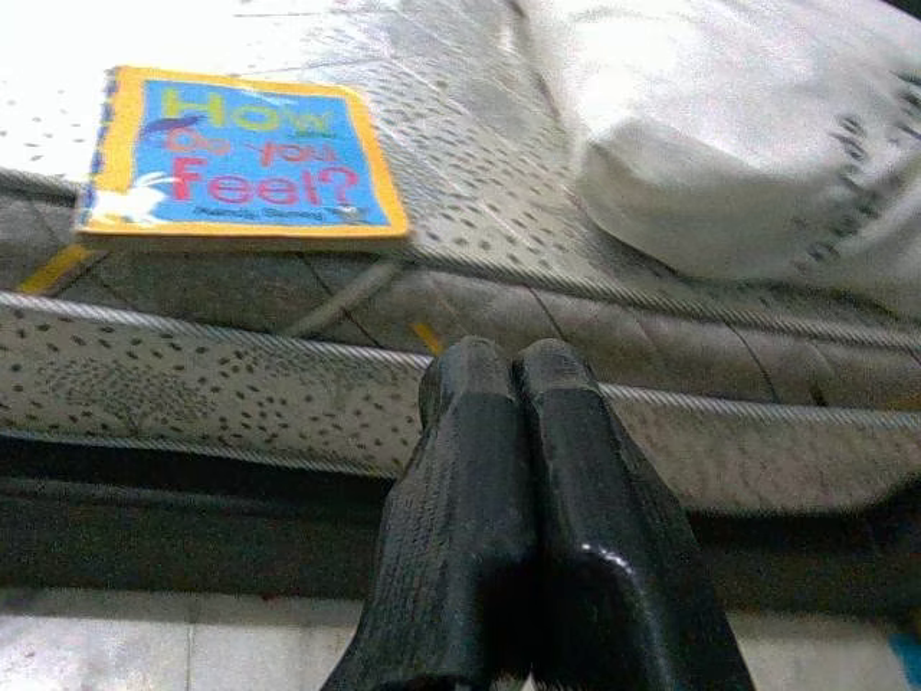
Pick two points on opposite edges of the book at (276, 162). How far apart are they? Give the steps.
Real size ~ 14.1 cm
Edges: (94, 157), (386, 166)
Size in the image = sqrt((386 - 94)**2 + (166 - 157)**2) = 292 px
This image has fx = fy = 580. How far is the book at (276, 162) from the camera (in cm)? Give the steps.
Depth = focal length * real size / size in the image = 580 * 14.1 / 292 = 28.0 cm
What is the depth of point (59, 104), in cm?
31.1
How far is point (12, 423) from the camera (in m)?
0.359
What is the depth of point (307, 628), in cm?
56.9
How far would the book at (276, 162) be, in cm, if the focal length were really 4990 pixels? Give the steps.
Depth = focal length * real size / size in the image = 4990 * 14.1 / 292 = 241.0 cm
